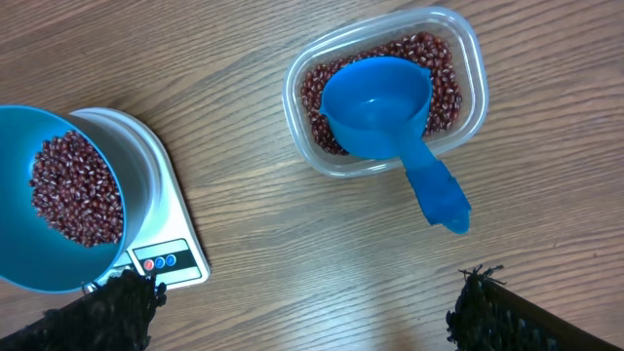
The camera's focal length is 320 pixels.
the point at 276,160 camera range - 34.7 cm
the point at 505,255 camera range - 34.8 cm
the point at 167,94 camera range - 34.1 cm
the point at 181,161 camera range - 35.5 cm
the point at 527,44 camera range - 30.3 cm
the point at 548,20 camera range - 29.7 cm
